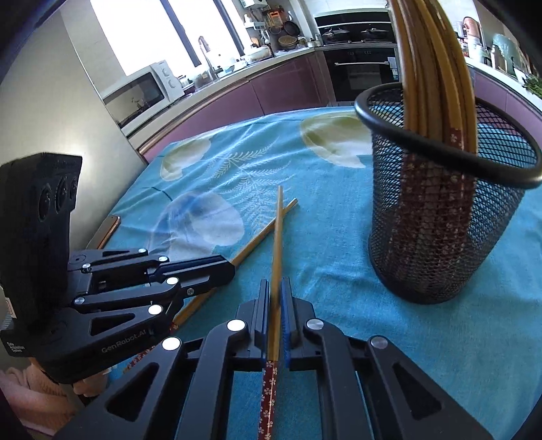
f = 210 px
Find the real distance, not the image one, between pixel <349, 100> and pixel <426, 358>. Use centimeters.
248.8 cm
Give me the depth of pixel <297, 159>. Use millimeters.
222 mm
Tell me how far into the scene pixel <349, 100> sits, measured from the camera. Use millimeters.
1855 mm
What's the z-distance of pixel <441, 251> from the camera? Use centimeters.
7.4 cm
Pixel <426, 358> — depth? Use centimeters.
7.4 cm
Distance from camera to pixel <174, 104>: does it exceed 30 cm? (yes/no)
yes
